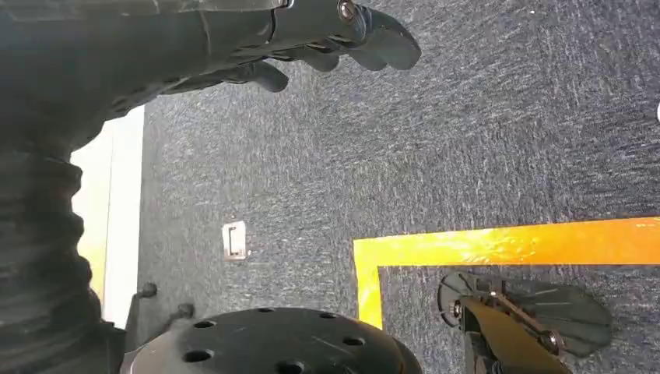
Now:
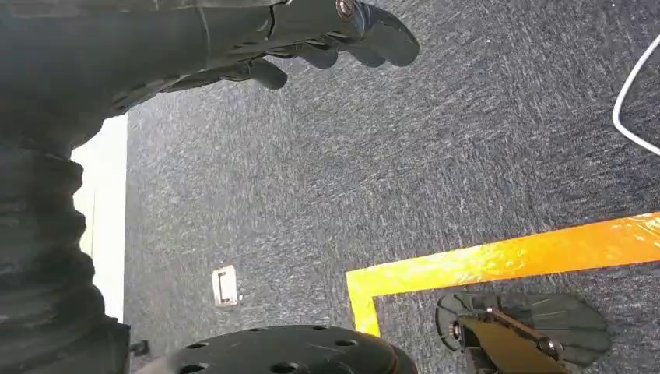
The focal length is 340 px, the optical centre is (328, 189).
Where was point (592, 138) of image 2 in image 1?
[630, 130]
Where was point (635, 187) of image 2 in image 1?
out of view
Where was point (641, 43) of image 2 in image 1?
out of view
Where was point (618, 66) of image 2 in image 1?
out of view
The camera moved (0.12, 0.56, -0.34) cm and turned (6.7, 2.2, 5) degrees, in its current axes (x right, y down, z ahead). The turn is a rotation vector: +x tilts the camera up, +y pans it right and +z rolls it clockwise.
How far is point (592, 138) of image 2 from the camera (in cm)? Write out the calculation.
In image 1: (630, 130)
Lens distortion: small
Corrected for the turn = (630, 130) rotated by (-6.7, -2.2, -5) degrees = (598, 147)
Disparity in y = 147 - 138 = 9 px, too small to triangulate
Depth by eye ≈ 20.6 cm
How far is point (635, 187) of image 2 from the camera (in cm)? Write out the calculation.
In image 1: out of view, so can't triangulate
Depth by eye ≈ 19.0 cm
